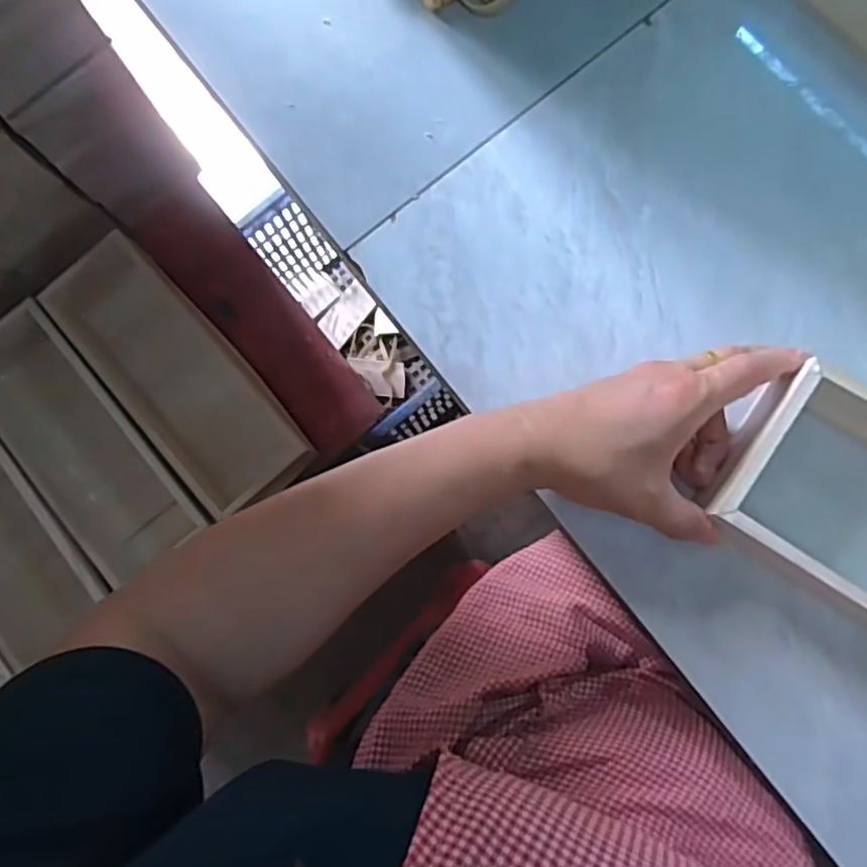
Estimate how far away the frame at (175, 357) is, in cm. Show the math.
Opposite edges: (83, 256), (274, 493)
True size ≈ 28.5 cm
Apparent size = √((274 − 83)² + (493 − 256)²) = 304 px
Focal length ≈ 660 px
Depth = focal length × true size ÷ apparent size = 660 × 28.5 ÷ 304 = 61.9 cm
